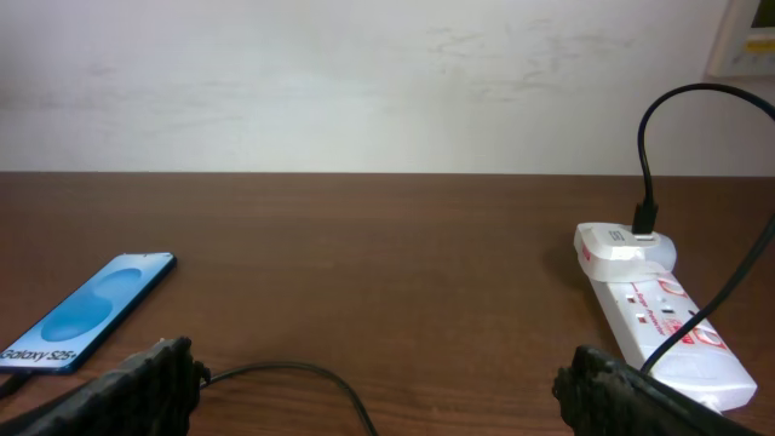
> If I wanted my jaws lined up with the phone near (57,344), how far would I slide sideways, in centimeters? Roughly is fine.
Left 28 cm
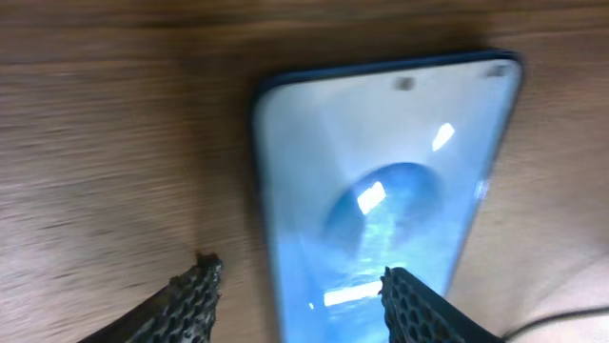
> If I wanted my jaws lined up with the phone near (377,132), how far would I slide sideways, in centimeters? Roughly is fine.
Right 2 cm
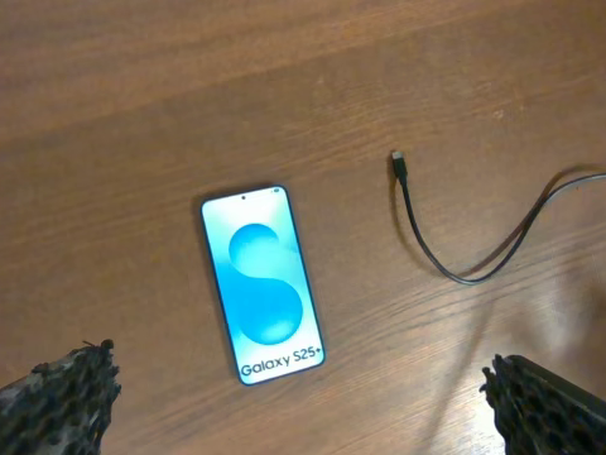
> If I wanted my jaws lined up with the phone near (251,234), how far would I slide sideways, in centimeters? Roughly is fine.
Left 5 cm
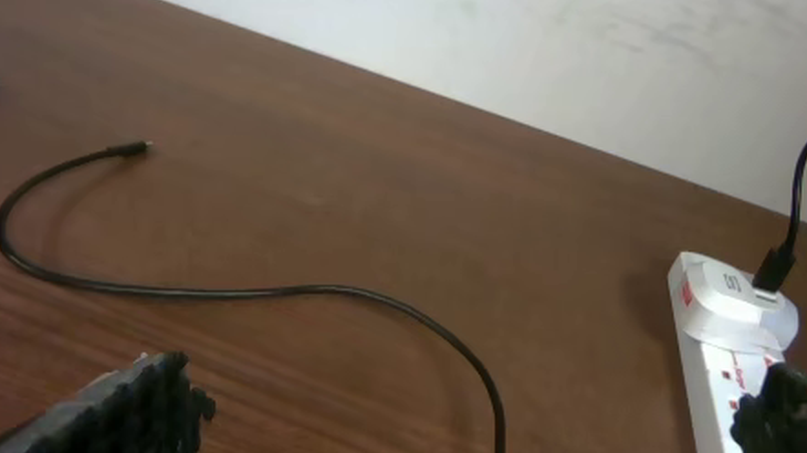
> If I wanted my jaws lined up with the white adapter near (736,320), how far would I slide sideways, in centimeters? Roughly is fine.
Right 15 cm
